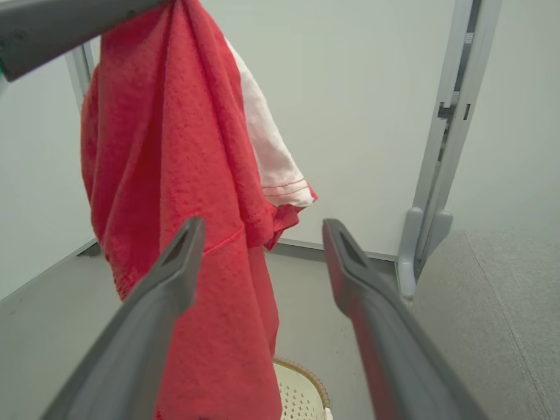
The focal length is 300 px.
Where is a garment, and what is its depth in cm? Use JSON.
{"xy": [168, 153], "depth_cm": 13.5}
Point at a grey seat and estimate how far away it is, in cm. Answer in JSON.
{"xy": [543, 361], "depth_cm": 26.4}
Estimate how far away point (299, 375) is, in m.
0.462
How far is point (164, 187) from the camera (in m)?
0.137
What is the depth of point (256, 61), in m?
0.749
